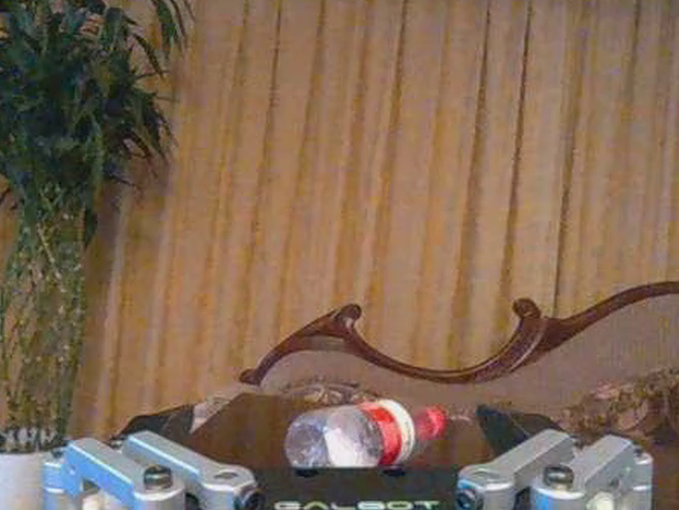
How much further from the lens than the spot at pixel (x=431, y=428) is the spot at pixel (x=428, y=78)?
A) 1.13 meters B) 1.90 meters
B)
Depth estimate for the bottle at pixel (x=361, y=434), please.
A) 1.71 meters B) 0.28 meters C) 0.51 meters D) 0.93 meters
C)
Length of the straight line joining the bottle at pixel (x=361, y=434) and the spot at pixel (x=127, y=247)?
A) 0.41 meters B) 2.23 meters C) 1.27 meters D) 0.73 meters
B)
